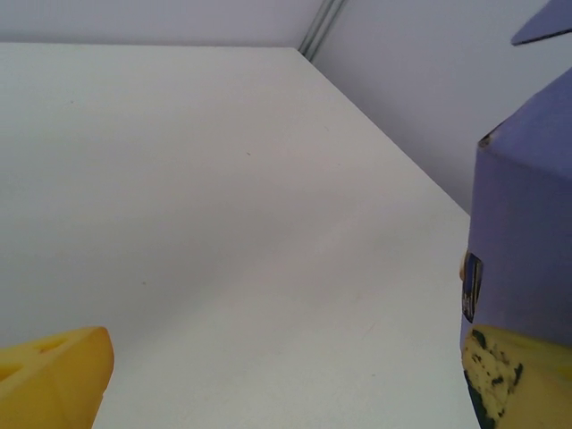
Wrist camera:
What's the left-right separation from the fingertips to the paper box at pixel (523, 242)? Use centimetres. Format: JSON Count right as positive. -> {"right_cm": 5.4}
